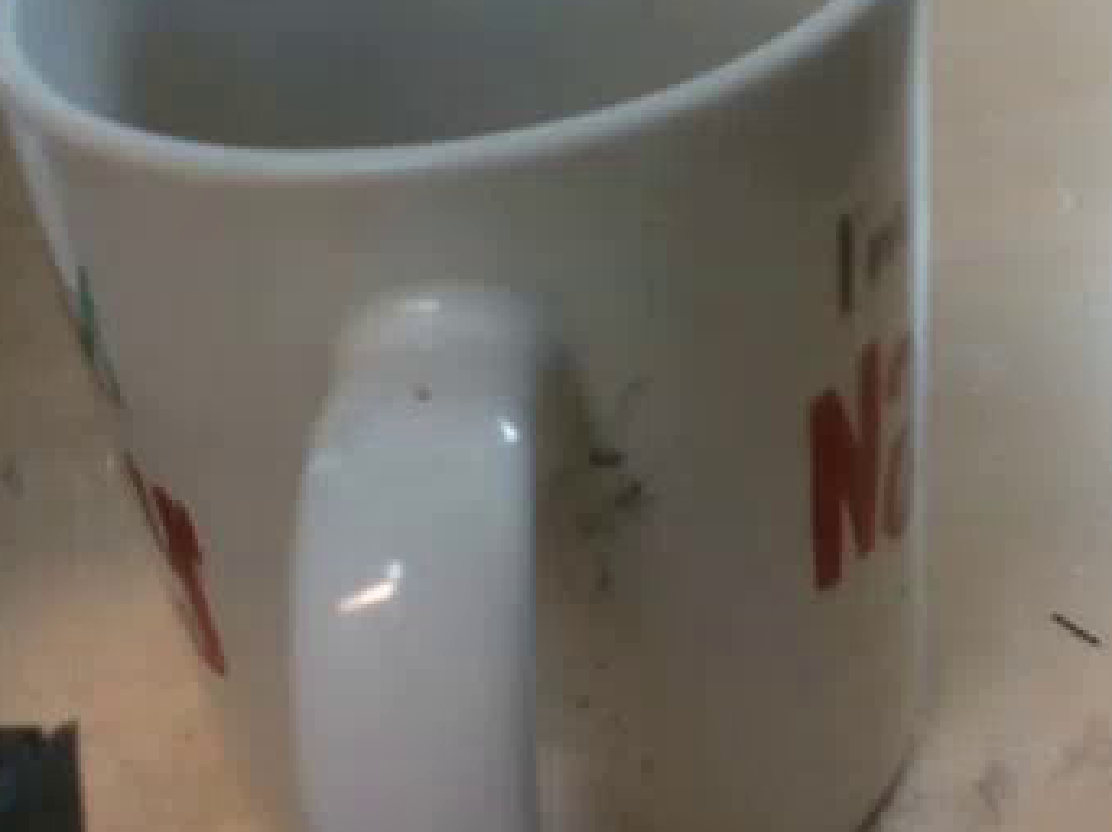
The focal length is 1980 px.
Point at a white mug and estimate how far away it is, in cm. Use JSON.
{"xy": [404, 310], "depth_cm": 15.0}
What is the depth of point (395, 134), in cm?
21.9
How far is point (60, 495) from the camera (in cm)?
27.3
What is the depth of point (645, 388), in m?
0.16
